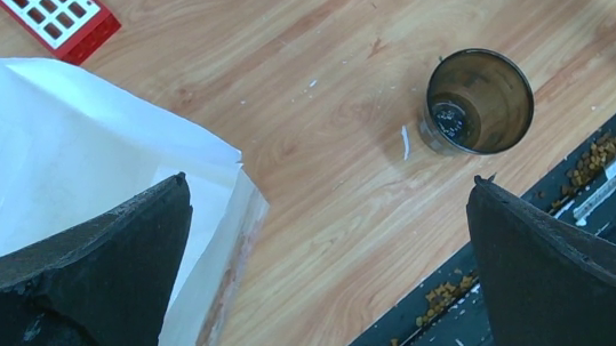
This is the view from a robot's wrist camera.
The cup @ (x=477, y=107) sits 0.349 metres from the gripper's fingertips.
